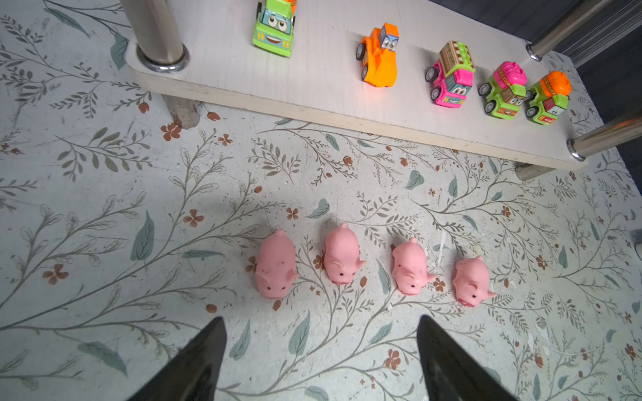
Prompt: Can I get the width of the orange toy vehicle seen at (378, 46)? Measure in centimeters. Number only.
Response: 3.7

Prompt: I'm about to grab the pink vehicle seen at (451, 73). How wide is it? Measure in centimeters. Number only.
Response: 4.2

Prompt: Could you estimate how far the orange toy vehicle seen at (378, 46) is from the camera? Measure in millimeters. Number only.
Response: 193

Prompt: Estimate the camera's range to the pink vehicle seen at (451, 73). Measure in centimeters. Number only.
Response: 21.2

